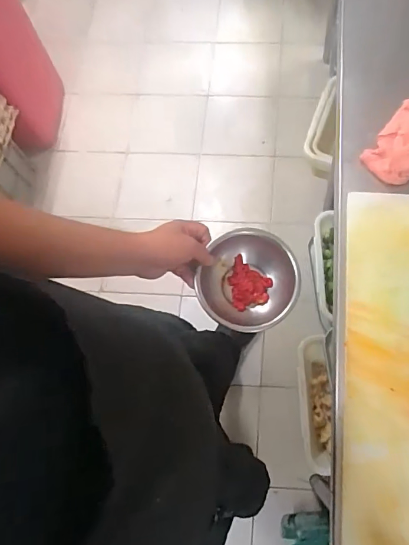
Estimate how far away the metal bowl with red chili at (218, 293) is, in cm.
63.9
